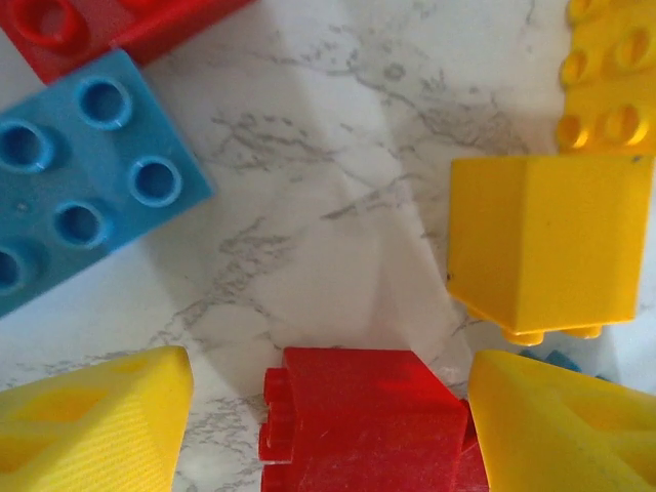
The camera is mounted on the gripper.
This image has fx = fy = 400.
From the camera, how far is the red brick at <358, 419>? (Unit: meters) 0.083 meters
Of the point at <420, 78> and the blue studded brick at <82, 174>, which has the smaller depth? the blue studded brick at <82, 174>
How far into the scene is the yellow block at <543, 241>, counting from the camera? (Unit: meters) 0.084 meters
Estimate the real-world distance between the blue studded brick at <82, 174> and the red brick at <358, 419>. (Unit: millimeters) 72 millimeters
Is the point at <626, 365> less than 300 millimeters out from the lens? yes
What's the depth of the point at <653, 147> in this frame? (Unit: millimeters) 88 millimeters
